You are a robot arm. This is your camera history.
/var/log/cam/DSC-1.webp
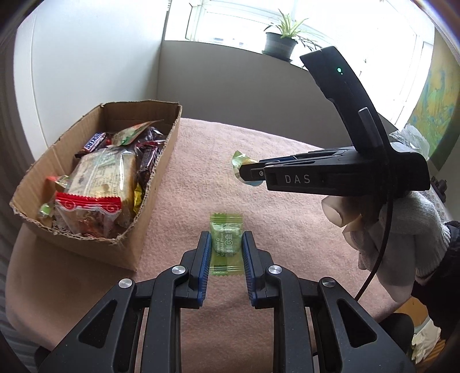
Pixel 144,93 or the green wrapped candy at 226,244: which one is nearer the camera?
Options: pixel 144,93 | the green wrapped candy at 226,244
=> the green wrapped candy at 226,244
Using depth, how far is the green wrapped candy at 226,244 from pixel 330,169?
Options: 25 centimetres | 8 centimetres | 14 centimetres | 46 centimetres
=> 8 centimetres
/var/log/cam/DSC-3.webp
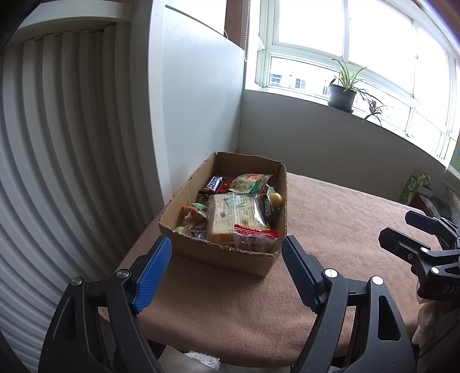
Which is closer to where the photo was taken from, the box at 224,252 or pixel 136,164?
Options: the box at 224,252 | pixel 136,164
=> the box at 224,252
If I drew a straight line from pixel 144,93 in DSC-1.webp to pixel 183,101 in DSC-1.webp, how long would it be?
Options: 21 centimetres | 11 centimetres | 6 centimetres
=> 21 centimetres
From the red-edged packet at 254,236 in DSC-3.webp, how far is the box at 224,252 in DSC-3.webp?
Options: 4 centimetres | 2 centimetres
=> 4 centimetres
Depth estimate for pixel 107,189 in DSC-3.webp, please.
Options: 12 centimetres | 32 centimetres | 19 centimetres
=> 32 centimetres
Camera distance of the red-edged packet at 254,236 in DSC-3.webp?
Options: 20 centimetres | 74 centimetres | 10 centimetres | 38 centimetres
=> 20 centimetres
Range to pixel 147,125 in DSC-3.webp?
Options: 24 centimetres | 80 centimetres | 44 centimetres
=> 24 centimetres
